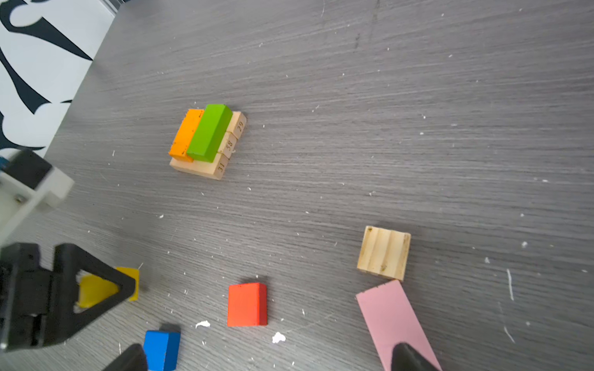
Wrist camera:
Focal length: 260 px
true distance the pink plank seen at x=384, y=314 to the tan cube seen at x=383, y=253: 4 cm
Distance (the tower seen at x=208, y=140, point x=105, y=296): 17 cm
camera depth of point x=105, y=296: 22 cm
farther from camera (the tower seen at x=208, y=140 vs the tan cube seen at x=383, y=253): the tower
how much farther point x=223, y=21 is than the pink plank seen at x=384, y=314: 24 cm
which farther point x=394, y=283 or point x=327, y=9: point x=327, y=9
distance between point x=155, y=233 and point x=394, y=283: 26 cm
